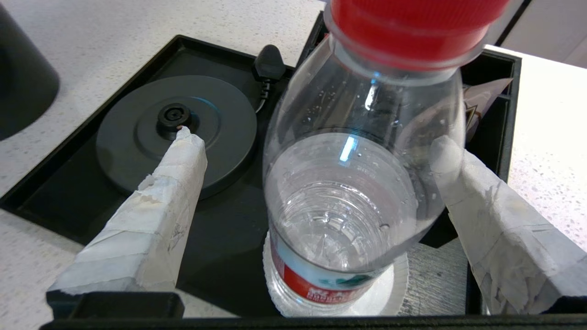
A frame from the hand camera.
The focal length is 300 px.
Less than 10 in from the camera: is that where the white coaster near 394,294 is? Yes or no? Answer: Yes
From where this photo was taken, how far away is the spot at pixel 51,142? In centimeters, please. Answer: 24.9 cm from the camera.
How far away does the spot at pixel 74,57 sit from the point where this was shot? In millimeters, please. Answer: Close to 311 mm.
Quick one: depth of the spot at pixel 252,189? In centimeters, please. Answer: 23.3 cm.
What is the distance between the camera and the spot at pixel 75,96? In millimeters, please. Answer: Looks like 281 mm.
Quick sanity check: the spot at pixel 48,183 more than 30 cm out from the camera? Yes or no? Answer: No
